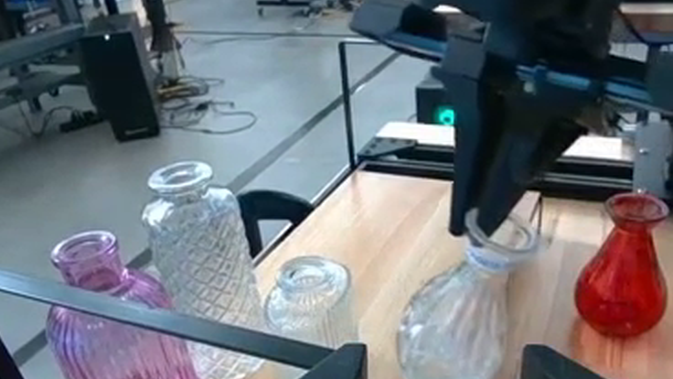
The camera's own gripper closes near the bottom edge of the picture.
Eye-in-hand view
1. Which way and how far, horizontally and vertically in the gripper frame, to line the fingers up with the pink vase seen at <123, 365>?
Left: 5.8 in, down: 3.6 in.
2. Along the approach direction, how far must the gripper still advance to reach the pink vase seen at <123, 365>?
Roughly 6.4 in.
